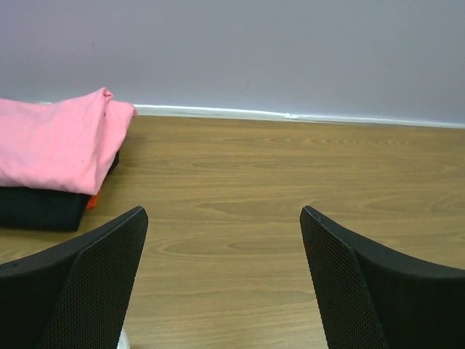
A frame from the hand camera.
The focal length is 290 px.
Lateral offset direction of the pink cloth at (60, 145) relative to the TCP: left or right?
Confirmed: left.
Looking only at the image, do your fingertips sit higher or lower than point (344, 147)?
In the image, the fingertips appear lower than point (344, 147).
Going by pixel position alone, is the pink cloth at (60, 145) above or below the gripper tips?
The pink cloth at (60, 145) appears above the gripper tips in the picture.
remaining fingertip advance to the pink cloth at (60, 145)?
Approx. 22.2 centimeters.
